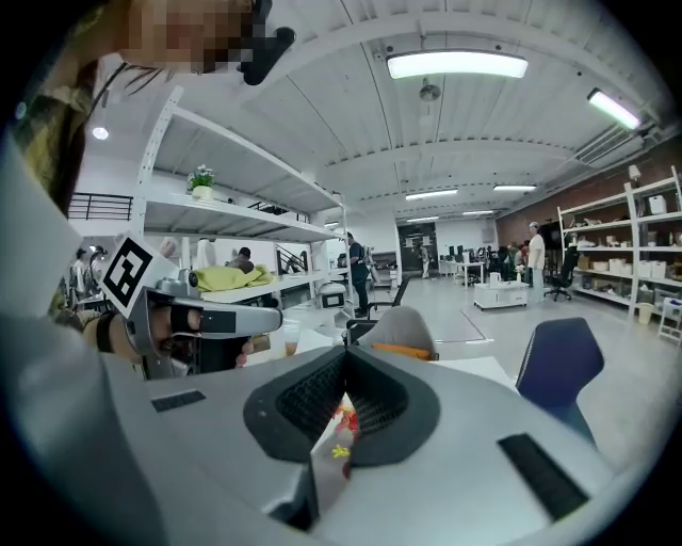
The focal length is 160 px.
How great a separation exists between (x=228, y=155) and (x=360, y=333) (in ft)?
5.256

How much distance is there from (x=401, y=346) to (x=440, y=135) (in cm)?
294.6

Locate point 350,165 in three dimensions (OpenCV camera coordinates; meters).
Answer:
(0.102, -1.922, 2.670)

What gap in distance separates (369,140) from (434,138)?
41.22 inches

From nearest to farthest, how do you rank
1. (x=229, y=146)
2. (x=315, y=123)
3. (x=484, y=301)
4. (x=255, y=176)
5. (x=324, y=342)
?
(x=324, y=342) < (x=229, y=146) < (x=255, y=176) < (x=315, y=123) < (x=484, y=301)

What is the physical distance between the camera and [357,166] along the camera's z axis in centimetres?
264.8

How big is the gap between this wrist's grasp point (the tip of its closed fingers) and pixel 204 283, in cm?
95.0

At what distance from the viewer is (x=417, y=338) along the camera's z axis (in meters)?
0.882

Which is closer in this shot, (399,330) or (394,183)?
(399,330)

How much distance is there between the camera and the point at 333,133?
191.3cm

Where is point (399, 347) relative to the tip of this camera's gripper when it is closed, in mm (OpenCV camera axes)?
(339, 417, 791)

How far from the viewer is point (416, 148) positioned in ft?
7.074

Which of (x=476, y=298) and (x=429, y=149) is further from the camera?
(x=476, y=298)

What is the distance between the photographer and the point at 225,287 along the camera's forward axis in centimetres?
74.6

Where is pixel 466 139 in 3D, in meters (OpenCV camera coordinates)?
(1.967, -2.115, 1.789)

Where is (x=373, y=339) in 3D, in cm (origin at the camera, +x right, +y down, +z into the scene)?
(18.8, 45.2, 98.6)

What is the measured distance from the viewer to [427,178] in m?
3.279

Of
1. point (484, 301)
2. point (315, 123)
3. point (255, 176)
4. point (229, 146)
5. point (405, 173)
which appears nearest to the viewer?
point (229, 146)

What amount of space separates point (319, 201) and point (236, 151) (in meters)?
1.126

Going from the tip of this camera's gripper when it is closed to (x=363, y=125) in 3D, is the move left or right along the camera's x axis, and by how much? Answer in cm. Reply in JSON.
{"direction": "right", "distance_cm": 27.4}

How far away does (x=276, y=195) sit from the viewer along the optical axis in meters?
1.535

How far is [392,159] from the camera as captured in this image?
7.813ft

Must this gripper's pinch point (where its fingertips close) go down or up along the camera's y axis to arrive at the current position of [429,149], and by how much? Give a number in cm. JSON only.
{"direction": "up", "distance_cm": 201.8}

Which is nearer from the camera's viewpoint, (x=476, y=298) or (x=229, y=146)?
(x=229, y=146)

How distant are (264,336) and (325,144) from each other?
2.697 meters

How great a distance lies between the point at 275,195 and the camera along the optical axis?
5.032 ft

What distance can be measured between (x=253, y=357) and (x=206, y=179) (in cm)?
93.0
